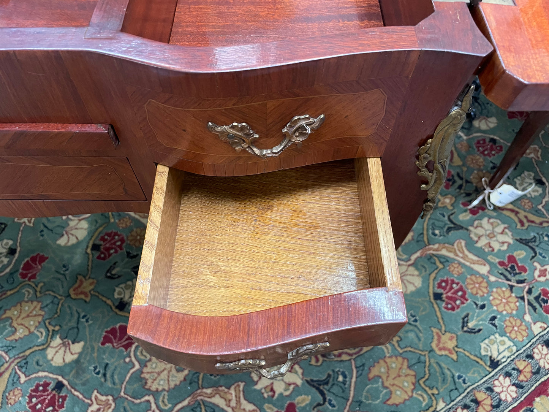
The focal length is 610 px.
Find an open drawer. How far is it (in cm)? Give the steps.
Position in the image: (266, 267)
Endpoints: (136, 292), (393, 245)
Apparent size = √((393 - 136)² + (292 - 245)²) = 261 px
Real size ≈ 28.3 cm
Distance = focal length × real size / apparent size = 610 × 28.3 / 261 = 66.1 cm
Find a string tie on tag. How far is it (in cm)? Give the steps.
Position in the image: (483, 196)
Endpoints: (471, 208), (487, 179)
Apparent size = √((487 - 471)² + (208 - 179)²) = 33 px
Real size ≈ 5.3 cm
Distance = focal length × real size / apparent size = 610 × 5.3 / 33 = 98.0 cm
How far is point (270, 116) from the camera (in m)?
0.554
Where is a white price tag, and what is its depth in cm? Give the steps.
Position in the image: (507, 194)
Endpoints: (489, 198), (535, 186)
Apparent size = √((535 - 489)² + (198 - 186)²) = 48 px
Real size ≈ 7.3 cm
Distance = focal length × real size / apparent size = 610 × 7.3 / 48 = 92.8 cm
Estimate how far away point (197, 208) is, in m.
0.703
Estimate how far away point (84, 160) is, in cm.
61.3
